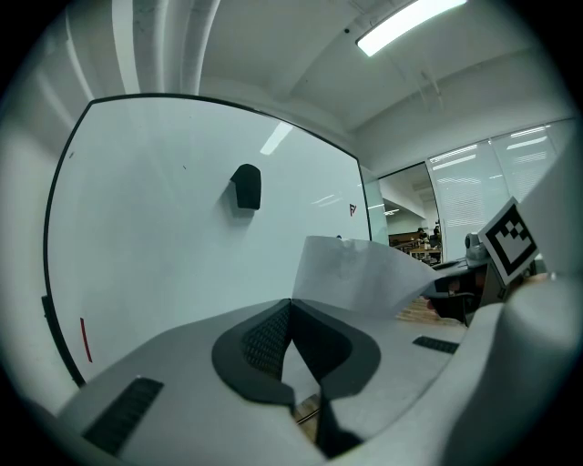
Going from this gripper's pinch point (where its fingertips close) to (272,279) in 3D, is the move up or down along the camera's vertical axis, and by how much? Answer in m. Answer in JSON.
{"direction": "down", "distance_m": 0.070}

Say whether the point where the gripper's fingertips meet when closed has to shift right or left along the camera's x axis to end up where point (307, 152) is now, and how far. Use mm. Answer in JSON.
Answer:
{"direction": "right", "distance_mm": 52}

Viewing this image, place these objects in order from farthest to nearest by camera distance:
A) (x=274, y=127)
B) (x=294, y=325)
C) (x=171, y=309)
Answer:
1. (x=274, y=127)
2. (x=171, y=309)
3. (x=294, y=325)

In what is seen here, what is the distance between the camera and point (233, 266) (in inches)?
11.94

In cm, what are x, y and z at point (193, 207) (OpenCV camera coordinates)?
(-21.9, -5.7, 26.6)

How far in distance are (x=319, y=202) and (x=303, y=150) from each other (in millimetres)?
207

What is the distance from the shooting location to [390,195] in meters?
2.456

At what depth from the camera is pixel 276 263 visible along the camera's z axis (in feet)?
1.195

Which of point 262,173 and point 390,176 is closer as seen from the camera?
point 262,173

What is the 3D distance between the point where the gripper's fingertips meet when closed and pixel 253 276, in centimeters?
24.6

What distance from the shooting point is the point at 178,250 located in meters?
0.241

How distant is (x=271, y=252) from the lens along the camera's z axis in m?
0.359

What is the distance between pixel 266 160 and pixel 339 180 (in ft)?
1.121

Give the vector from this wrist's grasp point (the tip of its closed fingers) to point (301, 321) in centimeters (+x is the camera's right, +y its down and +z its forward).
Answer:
(-0.1, 1.1, -2.1)

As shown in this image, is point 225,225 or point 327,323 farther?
point 225,225

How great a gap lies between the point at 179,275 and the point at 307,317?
0.293 meters

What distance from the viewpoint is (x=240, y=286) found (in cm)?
30.6

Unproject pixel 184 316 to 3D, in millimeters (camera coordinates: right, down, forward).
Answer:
(-234, 181, 228)

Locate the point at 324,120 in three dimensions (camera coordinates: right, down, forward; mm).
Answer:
(584, -2002, 1993)

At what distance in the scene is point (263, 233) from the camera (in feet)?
1.161

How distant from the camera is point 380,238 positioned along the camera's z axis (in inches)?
82.65

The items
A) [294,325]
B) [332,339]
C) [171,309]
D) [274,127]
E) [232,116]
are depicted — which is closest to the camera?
[332,339]

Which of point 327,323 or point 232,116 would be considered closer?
point 327,323

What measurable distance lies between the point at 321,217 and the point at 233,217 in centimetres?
29.2

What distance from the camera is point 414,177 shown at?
1959 millimetres

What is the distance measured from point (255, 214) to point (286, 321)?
0.291 metres

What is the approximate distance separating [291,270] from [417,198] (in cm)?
335.1
